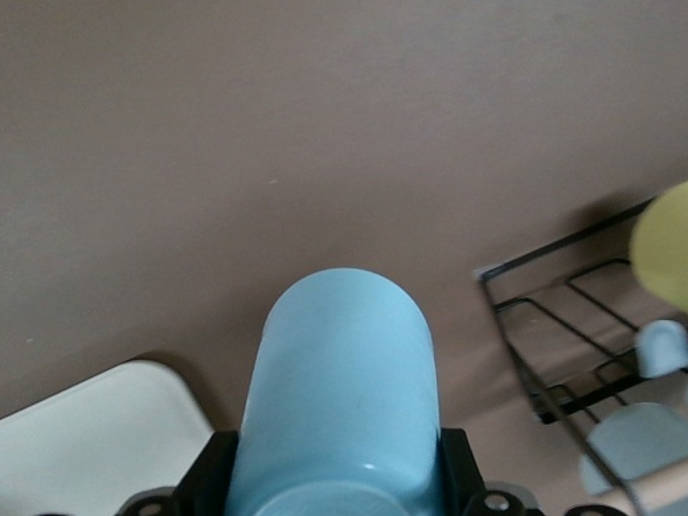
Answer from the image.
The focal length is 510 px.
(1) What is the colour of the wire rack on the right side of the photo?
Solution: The wire rack is black.
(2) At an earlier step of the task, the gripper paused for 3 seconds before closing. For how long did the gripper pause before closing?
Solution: The gripper paused for 3 seconds before closing.
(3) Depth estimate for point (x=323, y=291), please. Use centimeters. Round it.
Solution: 17
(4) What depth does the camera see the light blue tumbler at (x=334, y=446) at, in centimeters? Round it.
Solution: 12
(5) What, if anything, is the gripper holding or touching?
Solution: A light blue cup
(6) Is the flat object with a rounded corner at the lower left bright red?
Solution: No, the flat object with a rounded corner at the lower left is white.
